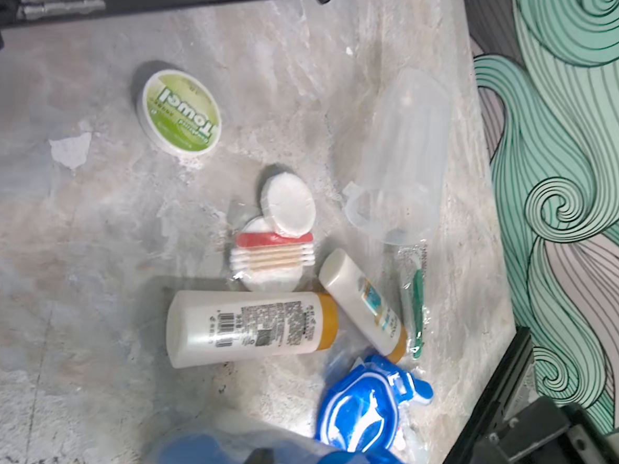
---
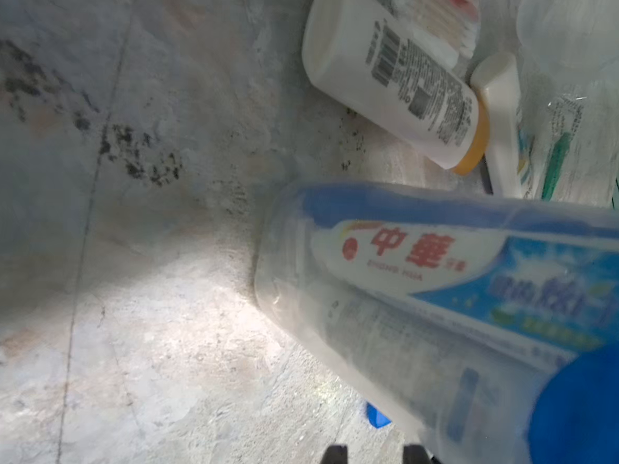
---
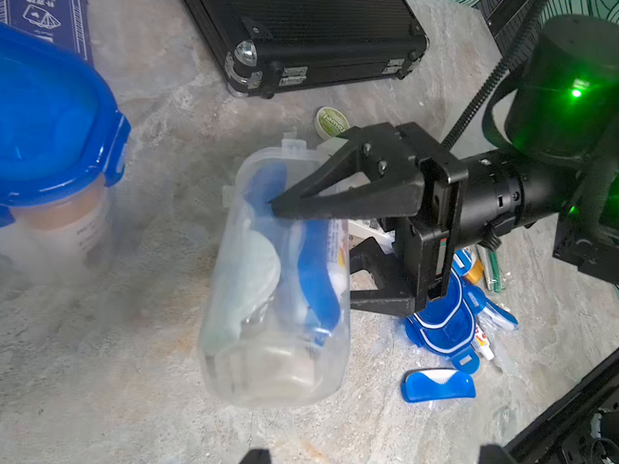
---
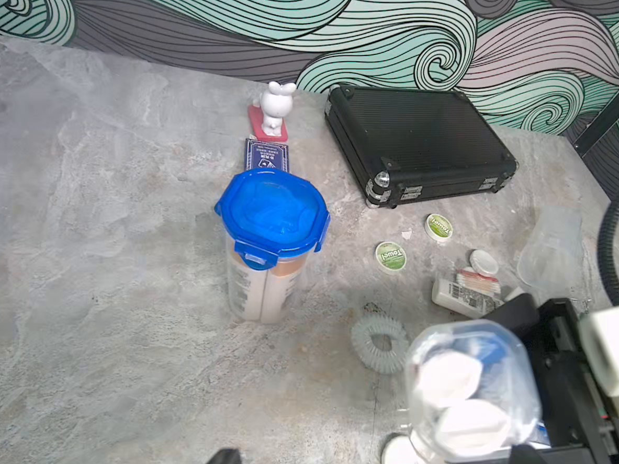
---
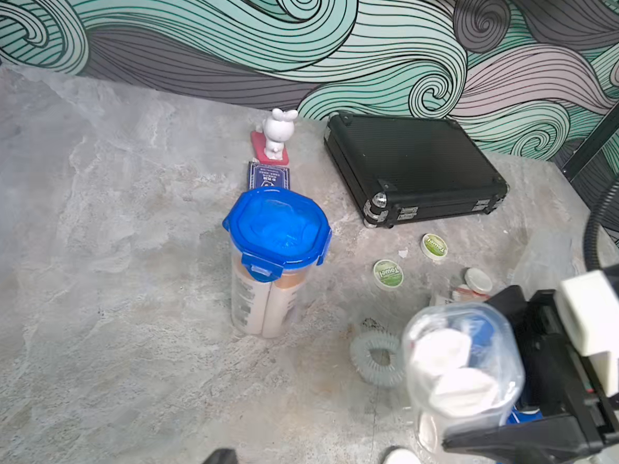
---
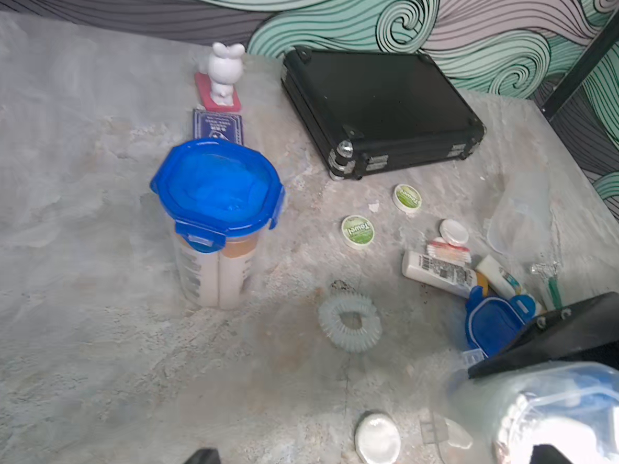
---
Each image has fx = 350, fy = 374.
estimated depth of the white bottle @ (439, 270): 0.428 m
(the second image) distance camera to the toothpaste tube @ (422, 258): 0.083 m
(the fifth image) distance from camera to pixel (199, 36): 0.609 m
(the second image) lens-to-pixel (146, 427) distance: 0.141 m
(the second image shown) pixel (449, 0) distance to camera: 0.186 m
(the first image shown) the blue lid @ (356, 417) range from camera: 0.301 m
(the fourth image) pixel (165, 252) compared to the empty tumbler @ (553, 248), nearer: Pixel (165, 252)
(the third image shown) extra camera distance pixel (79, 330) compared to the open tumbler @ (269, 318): 0.125 m
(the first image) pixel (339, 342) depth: 0.307 m
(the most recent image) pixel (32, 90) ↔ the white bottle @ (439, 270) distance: 0.517 m
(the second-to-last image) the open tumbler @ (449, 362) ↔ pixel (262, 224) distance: 0.188 m
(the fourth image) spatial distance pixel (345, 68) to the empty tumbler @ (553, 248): 0.474 m
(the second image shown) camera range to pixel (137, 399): 0.137 m
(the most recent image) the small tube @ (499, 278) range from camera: 0.443 m
